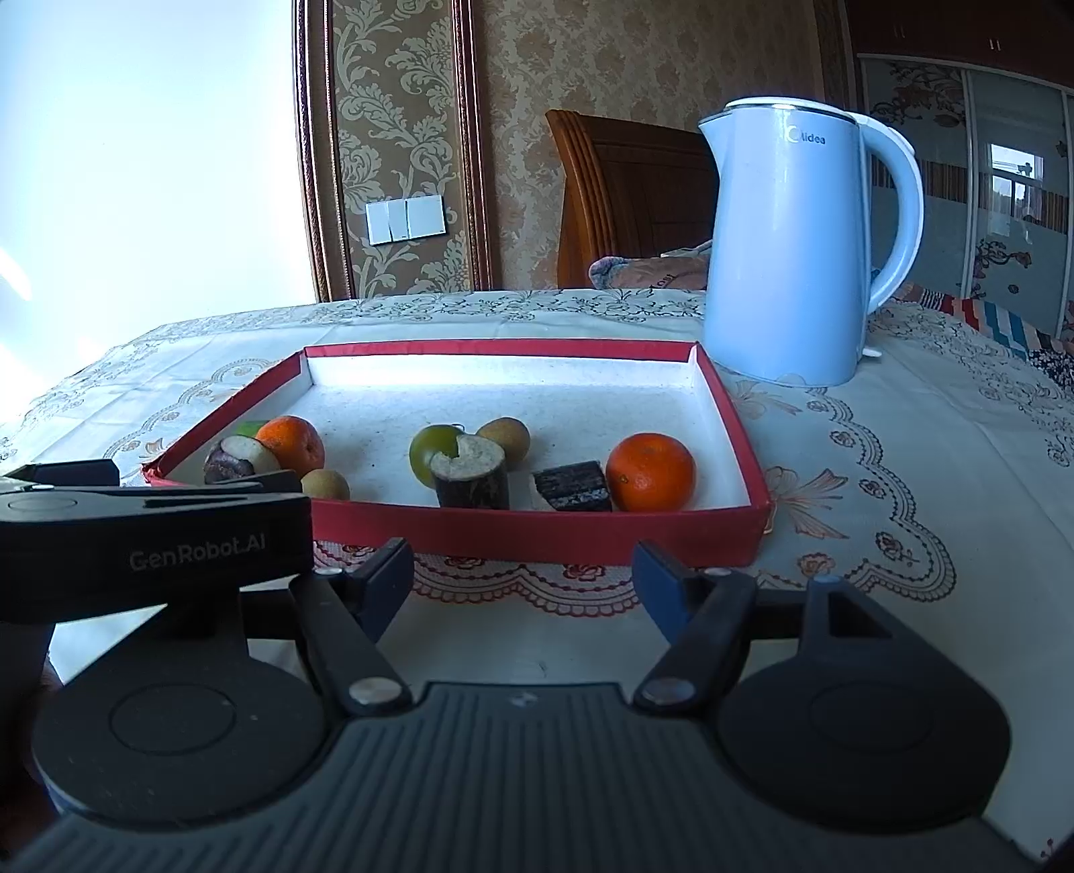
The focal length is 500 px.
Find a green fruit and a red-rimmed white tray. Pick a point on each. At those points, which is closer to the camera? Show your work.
Green fruit: pixel (437, 438), depth ≈ 24.9 cm
Red-rimmed white tray: pixel (579, 395), depth ≈ 34.5 cm
Comparison: 24.9 < 34.5
Closer to the camera: green fruit
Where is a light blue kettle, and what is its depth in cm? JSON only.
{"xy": [792, 295], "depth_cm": 34.0}
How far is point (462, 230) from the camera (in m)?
1.073
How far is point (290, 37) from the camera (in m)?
0.693
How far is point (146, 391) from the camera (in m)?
0.437
